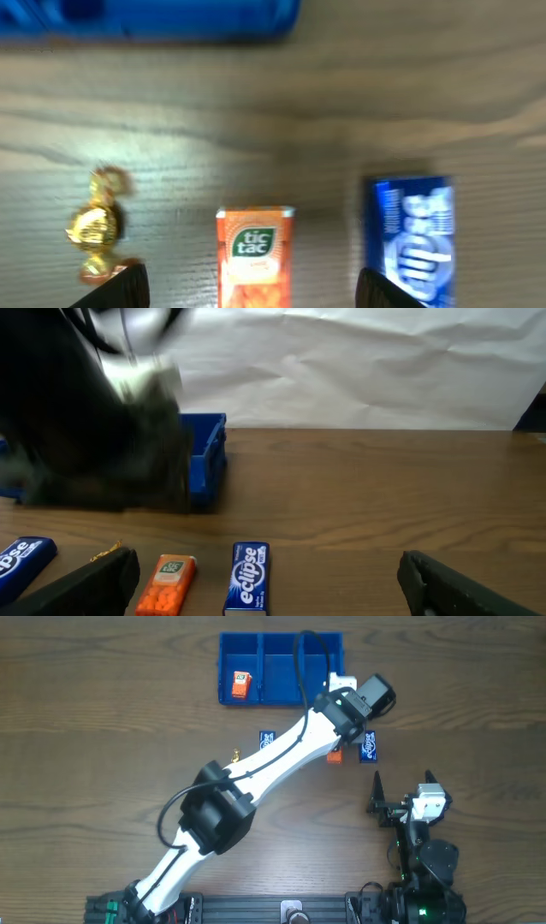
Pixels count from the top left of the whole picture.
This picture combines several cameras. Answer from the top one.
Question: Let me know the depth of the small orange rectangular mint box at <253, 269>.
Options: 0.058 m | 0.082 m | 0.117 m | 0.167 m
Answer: 0.167 m

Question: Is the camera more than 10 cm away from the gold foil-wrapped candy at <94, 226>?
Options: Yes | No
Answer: Yes

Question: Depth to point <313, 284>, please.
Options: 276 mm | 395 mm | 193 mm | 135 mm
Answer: 193 mm

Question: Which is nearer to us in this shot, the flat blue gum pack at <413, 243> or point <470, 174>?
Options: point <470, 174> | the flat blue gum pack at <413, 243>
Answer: the flat blue gum pack at <413, 243>

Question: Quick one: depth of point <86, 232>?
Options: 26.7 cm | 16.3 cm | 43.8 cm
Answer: 16.3 cm

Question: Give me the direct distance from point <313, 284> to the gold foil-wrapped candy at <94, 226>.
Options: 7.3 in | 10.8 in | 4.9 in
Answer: 4.9 in

